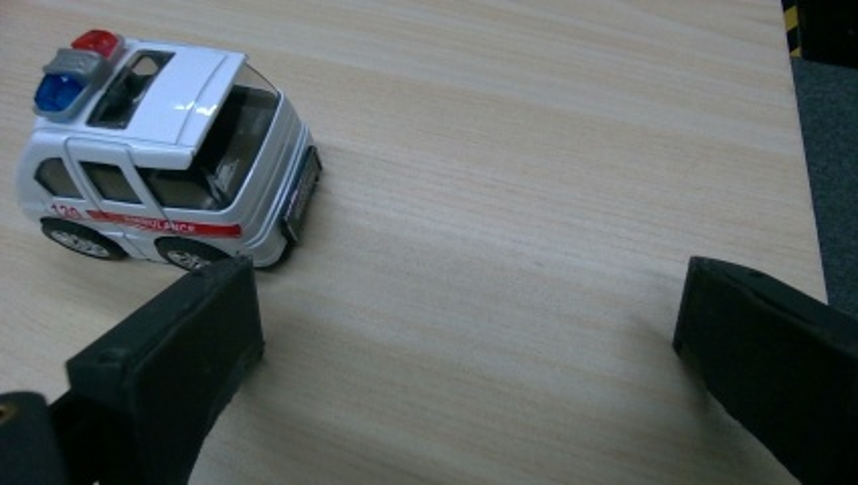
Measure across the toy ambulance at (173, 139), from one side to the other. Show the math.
Real span ≈ 4.9 cm
Opposite edges: (155, 258), (189, 45)
Span in the image = √((189 - 155)² + (258 - 45)²) = 216 px
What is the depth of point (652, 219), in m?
0.11
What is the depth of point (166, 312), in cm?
6.1
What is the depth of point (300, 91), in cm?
13.5
